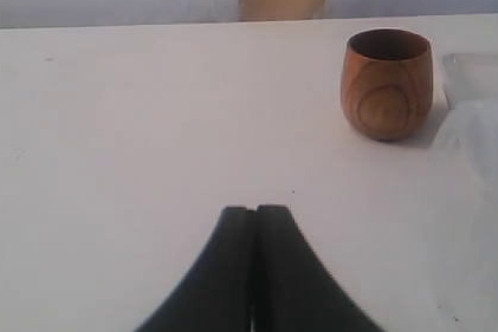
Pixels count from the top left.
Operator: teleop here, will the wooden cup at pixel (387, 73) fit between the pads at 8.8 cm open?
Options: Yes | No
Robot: Yes
